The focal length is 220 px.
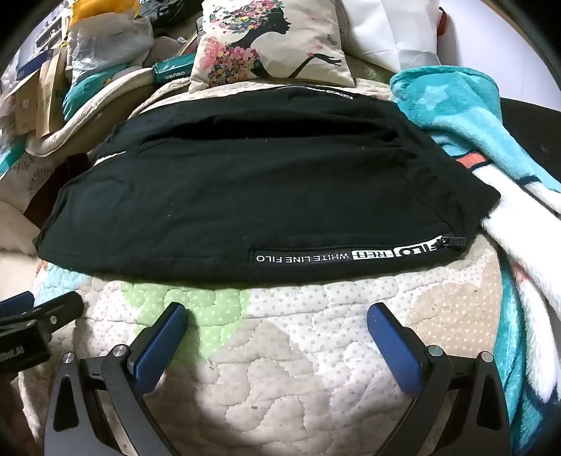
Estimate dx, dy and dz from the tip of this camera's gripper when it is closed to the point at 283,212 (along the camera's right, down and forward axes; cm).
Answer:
(0.2, -5.5, 1.2)

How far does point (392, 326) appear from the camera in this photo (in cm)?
7.6

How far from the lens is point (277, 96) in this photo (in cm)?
27.1

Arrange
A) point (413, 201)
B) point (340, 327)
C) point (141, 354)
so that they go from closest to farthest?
point (141, 354) < point (340, 327) < point (413, 201)

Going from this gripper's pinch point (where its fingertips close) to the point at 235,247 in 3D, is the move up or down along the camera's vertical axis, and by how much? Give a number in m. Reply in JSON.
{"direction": "up", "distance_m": 0.033}

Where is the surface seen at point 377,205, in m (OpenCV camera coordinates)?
(0.074, -0.027, 0.147)

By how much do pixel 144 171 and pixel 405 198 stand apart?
0.803 ft

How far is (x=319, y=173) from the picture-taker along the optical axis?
16.9 cm

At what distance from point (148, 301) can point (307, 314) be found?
0.276ft

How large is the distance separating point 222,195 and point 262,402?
0.441 feet

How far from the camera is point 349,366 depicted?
0.263ft

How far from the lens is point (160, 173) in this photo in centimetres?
17.6

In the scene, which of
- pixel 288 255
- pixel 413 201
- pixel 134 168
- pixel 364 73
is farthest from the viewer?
pixel 364 73

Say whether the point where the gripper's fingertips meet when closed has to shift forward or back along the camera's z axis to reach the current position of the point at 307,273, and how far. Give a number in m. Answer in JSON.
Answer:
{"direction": "back", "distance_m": 0.019}

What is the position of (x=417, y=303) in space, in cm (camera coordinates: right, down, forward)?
(7.8, 3.5, 9.9)

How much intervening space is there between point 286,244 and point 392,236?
0.234ft

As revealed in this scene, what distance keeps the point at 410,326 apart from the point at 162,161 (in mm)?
248

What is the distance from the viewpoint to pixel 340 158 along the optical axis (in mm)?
181

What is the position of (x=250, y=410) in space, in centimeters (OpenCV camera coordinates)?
(-1.1, 7.0, 6.9)

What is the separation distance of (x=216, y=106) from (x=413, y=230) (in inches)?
11.61

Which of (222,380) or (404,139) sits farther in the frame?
(404,139)

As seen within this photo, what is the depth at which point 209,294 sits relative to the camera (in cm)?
10.3

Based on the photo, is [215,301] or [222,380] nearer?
[222,380]

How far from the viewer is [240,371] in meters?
0.08

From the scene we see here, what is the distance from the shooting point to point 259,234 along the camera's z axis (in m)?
0.13

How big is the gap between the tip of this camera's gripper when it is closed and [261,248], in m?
0.04

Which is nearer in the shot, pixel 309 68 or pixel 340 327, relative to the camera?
pixel 340 327
